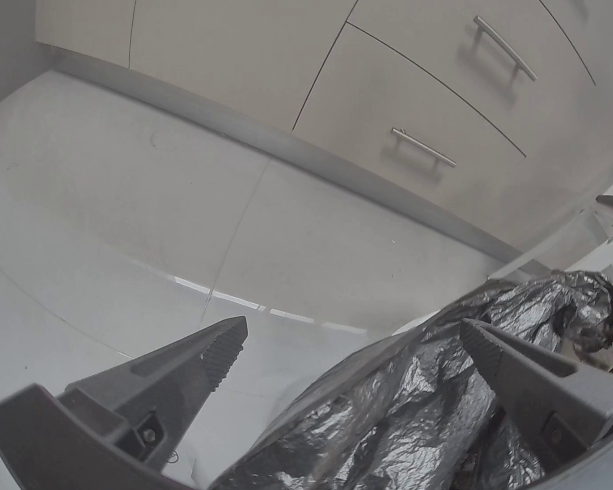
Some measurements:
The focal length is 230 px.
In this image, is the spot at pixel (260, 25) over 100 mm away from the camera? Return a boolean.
True

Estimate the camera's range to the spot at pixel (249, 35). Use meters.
0.271

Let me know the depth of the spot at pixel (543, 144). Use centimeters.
29.1

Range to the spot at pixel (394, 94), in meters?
0.310

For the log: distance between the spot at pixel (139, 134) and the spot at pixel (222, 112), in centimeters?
18.6

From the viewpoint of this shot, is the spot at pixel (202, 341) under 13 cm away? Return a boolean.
True

